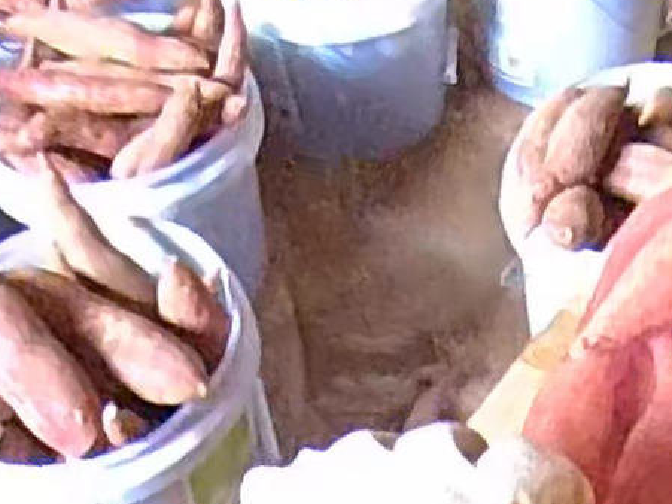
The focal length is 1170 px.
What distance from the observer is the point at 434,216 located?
1057 mm

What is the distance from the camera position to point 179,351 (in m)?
0.682

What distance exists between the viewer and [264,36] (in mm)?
1008

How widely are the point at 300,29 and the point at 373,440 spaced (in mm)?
721

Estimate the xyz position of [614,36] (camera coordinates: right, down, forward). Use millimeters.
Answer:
(253, -195, 1049)

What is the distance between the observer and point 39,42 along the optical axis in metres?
0.916

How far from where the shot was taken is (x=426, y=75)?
110.1 cm

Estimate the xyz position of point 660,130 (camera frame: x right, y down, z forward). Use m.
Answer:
(0.220, -0.082, 0.783)

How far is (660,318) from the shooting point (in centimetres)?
43.5

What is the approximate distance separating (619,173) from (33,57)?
0.458 m

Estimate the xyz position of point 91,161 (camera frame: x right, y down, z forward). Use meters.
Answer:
(-0.177, -0.066, 0.861)

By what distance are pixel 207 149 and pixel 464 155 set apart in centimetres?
33.8

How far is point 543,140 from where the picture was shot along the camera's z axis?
0.757 metres

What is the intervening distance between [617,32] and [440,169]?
8.09 inches

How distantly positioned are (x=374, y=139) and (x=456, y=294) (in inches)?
8.34

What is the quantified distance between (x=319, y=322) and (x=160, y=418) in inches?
12.37

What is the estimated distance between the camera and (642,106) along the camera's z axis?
0.779 m

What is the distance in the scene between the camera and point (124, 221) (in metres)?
0.795
